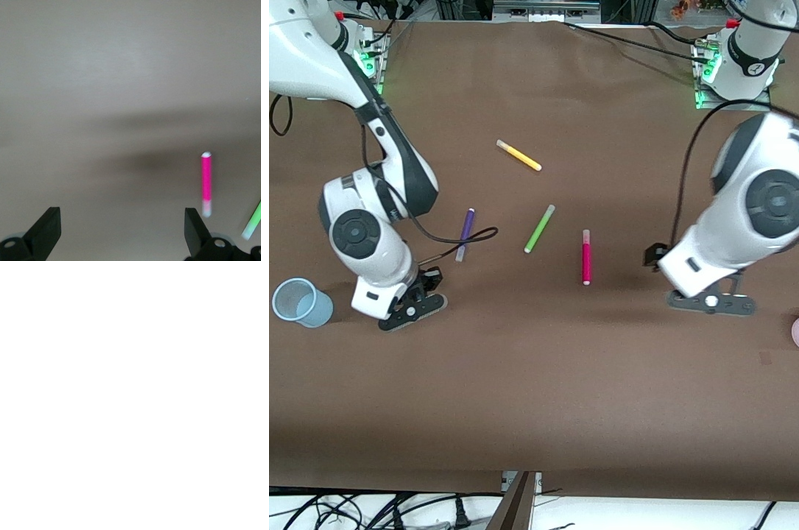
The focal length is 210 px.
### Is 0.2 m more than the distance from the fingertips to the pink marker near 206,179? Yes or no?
no

